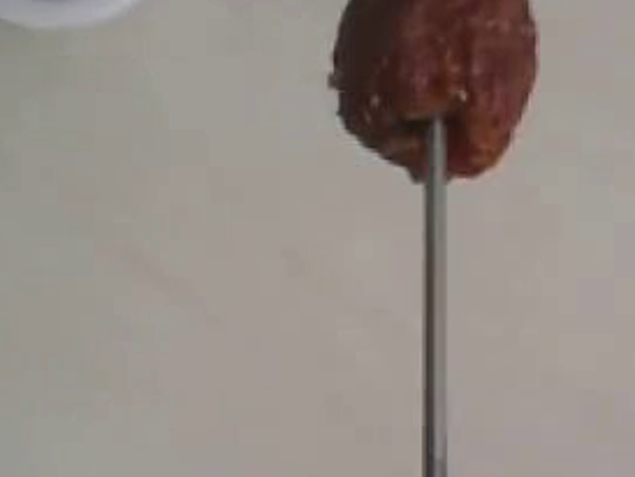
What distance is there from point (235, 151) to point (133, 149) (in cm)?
2.5

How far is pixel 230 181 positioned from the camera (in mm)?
285

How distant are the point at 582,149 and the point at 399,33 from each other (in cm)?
17.5

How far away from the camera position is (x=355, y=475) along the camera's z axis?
0.28m

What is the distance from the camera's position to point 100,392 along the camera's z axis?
0.29 metres

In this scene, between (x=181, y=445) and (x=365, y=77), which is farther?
(x=181, y=445)

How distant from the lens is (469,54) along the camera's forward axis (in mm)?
109

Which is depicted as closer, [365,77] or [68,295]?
[365,77]

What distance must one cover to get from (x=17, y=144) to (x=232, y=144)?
0.174 ft

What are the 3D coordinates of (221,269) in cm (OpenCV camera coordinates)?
(-2.4, 0.8, 28.5)

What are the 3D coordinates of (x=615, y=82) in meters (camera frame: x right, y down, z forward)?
(0.072, -0.038, 0.275)

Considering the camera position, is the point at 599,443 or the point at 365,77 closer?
the point at 365,77

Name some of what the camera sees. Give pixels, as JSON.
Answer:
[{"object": "rod", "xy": [429, 355]}]

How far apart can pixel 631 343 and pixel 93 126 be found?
0.14 m

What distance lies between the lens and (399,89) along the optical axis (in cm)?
10.9

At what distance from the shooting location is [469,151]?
0.11 metres

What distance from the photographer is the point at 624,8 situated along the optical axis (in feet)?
0.90

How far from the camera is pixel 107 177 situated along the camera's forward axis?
0.949ft
